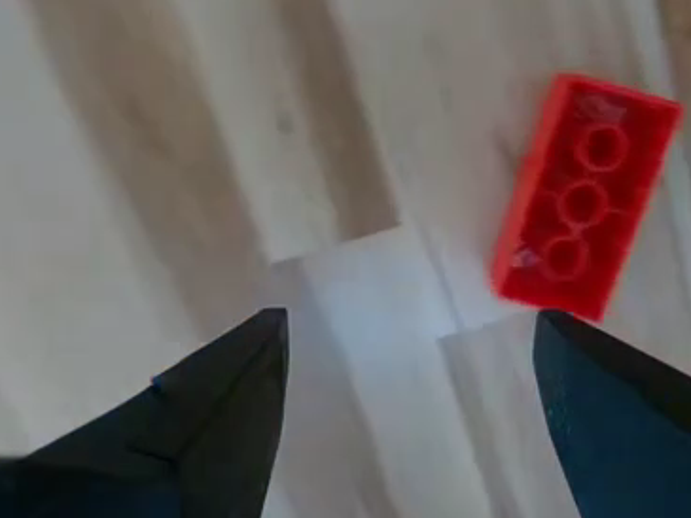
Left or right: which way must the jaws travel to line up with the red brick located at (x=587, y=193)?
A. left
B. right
B. right
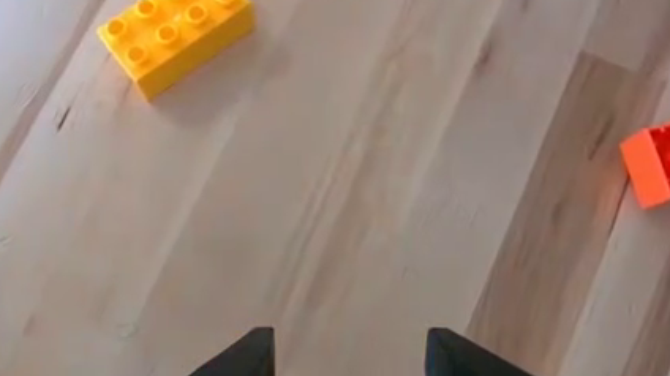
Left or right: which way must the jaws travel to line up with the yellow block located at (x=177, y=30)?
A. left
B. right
A. left
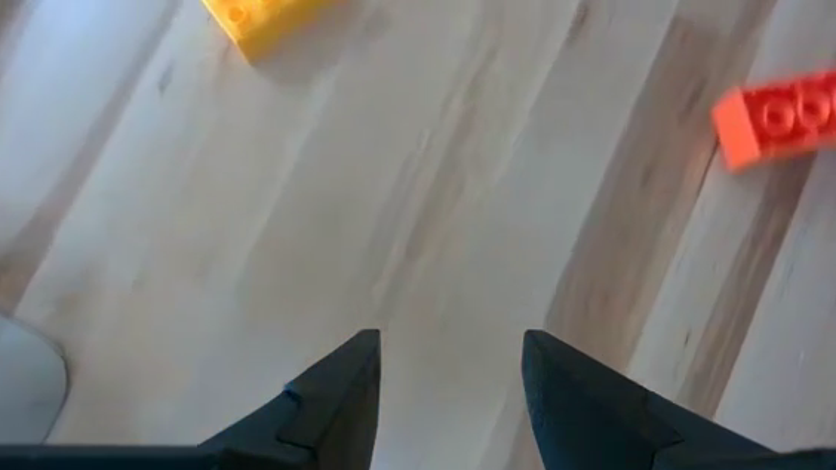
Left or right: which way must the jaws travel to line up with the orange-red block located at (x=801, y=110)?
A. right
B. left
A. right
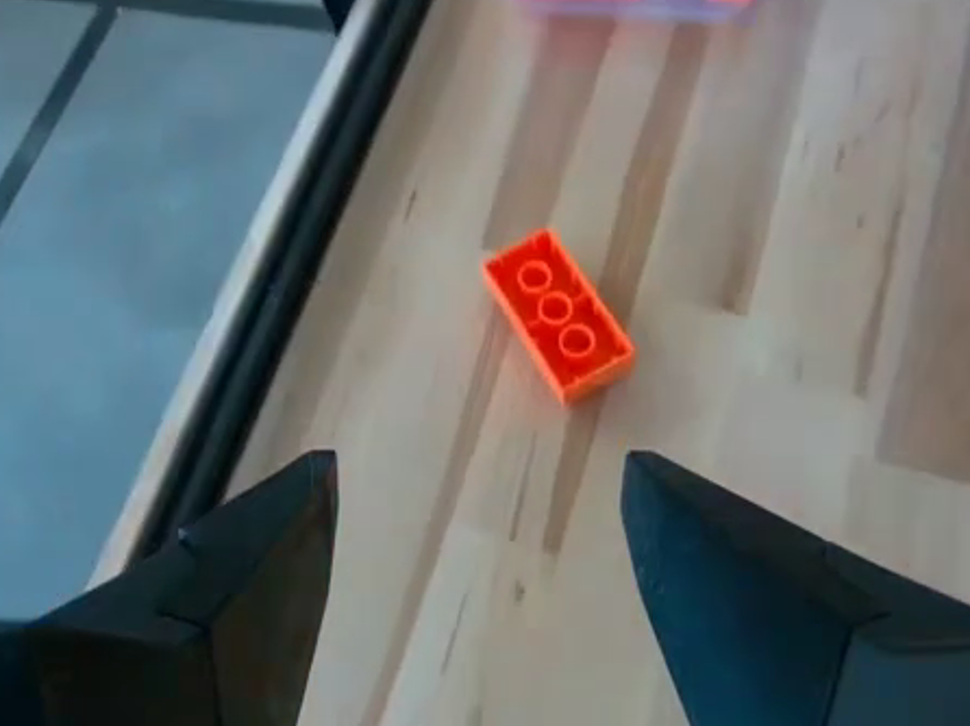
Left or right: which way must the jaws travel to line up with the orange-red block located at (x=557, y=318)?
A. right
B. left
A. right
